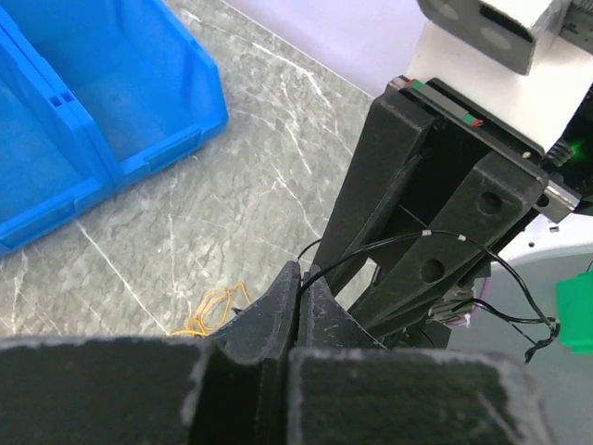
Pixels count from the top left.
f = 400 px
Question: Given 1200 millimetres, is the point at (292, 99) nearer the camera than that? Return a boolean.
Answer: True

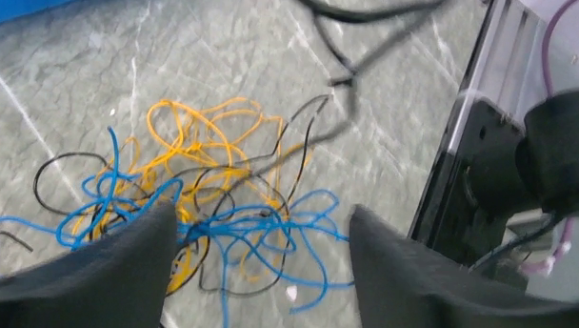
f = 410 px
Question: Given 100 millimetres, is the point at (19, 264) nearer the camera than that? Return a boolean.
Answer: False

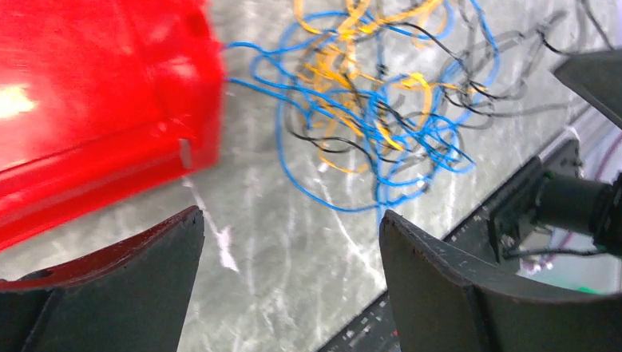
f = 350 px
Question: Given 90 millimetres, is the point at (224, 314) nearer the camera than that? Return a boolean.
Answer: False

